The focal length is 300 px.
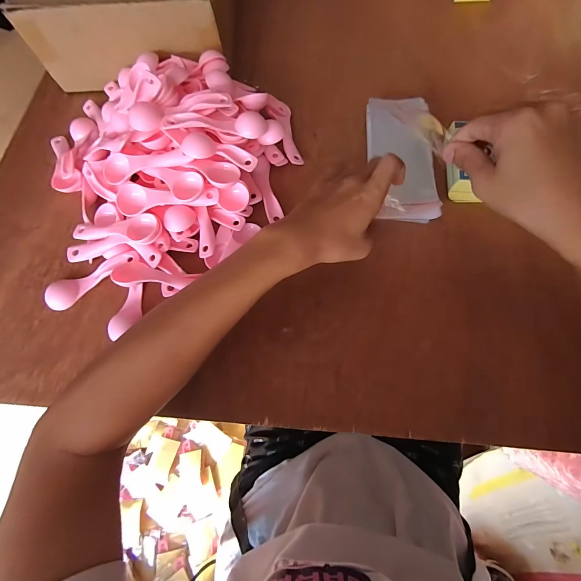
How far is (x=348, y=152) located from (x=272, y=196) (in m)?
0.127

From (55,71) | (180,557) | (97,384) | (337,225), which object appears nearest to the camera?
(97,384)

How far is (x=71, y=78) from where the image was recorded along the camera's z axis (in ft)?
1.535

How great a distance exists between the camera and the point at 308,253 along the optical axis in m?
0.259

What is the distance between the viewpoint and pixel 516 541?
0.886m

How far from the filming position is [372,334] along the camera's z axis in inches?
12.40

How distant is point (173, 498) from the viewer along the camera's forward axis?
2.370 ft

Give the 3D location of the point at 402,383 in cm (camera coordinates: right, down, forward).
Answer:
(11.4, 9.3, 29.8)

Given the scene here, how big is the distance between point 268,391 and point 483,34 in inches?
25.18

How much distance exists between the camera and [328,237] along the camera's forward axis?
0.868 feet

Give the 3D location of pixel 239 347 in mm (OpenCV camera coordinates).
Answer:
(-53, 61, 324)

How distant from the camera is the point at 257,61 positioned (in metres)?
0.479

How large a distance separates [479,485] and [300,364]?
955 millimetres

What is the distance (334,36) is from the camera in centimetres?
49.3

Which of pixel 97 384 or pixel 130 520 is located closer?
pixel 97 384

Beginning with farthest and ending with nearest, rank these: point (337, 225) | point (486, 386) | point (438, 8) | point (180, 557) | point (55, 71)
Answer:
point (180, 557)
point (438, 8)
point (55, 71)
point (486, 386)
point (337, 225)

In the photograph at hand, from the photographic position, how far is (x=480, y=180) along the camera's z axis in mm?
240

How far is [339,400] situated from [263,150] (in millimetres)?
319

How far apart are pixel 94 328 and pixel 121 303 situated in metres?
0.039

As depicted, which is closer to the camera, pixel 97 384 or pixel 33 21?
pixel 97 384

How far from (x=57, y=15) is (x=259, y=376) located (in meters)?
0.492

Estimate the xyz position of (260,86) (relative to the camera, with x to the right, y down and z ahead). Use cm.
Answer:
(-4.4, -31.3, 46.6)
